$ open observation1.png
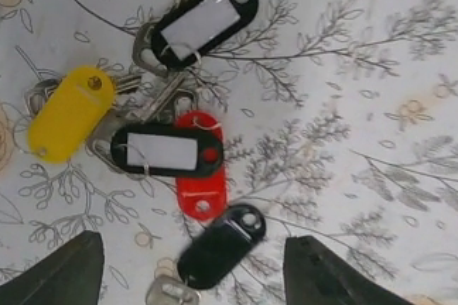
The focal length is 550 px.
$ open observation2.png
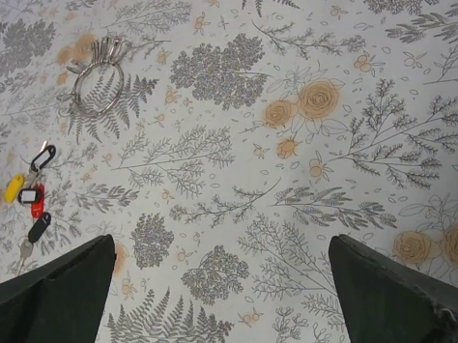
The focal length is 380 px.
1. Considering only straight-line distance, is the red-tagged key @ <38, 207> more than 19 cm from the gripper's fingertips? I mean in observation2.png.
Yes.
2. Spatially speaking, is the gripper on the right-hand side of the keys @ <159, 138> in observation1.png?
Yes.
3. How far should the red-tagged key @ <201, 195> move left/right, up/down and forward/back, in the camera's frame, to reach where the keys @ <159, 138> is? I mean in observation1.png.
Left 1.8 cm / up 2.4 cm / back 0.9 cm.
